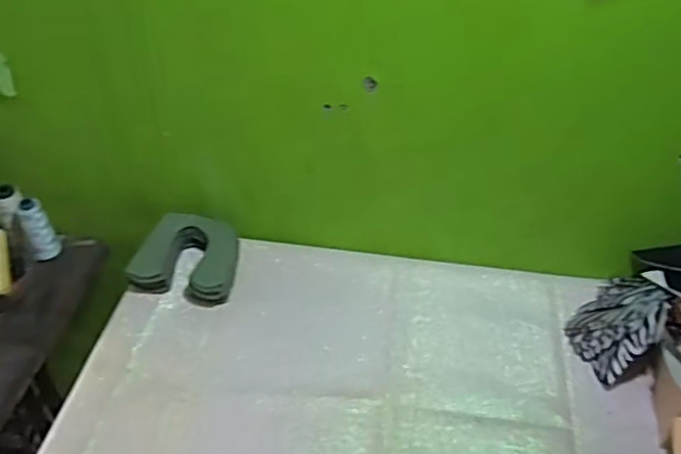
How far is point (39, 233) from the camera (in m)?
1.014
